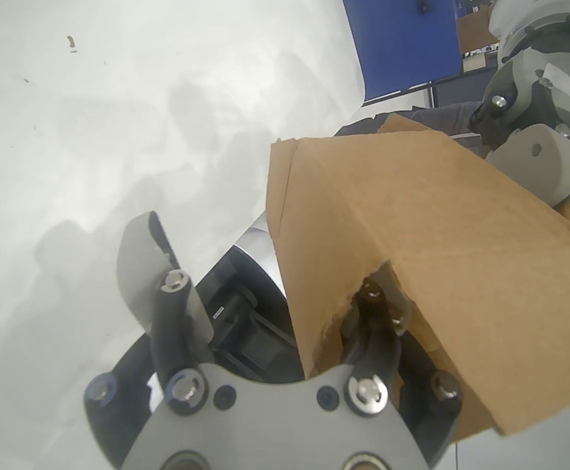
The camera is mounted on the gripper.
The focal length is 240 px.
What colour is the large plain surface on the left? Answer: White
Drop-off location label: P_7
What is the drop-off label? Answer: The drop-off label is P_7.
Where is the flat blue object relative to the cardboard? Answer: Behind it, near the top
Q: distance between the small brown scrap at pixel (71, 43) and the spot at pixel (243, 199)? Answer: About 191 millimeters
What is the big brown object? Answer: A cardboard box
